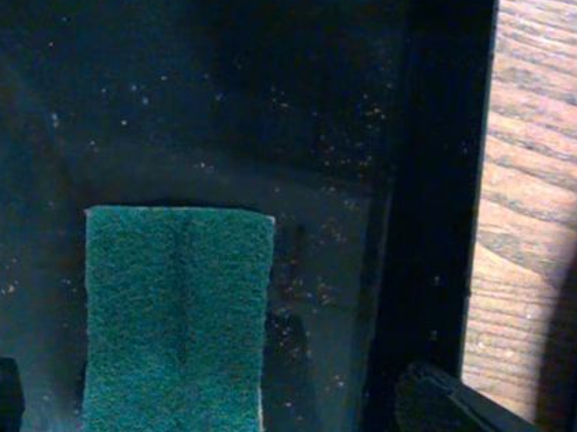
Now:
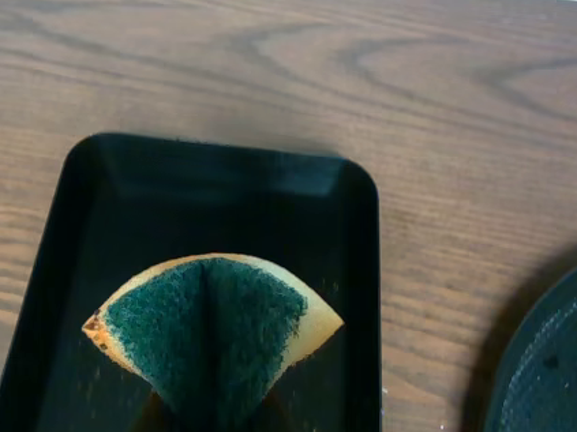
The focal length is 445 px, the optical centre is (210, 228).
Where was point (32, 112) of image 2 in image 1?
out of view
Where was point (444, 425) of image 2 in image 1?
[533, 314]
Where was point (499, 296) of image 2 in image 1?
out of view
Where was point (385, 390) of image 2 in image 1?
hidden
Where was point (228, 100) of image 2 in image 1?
out of view
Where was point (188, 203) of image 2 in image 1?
out of view
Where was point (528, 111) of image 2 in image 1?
out of view
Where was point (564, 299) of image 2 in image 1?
out of view
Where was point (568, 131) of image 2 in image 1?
out of view
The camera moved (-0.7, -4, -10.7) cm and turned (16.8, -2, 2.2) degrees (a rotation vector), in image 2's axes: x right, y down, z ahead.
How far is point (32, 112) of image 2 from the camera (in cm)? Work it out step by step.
Same point in image 1: out of view, so can't triangulate
Depth by eye ≈ 32.9 cm
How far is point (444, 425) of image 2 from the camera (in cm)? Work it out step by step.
Same point in image 1: (533, 314)
Lens distortion: small
Corrected for the turn = (533, 314) rotated by (-16.8, 2, -2.2) degrees = (600, 452)
Parallax in x = 600 − 444 = 156 px
Pixels from centre = 600 − 210 = 390 px
Depth = (focal length × move right − pixels from centre × move ahead) ÷ parallax = (445 × (-0.7) − 390 × (-10.7)) ÷ 156 = (-311.5 − (-4173)) ÷ 156 = 3861.5 ÷ 156 = 24.8 cm
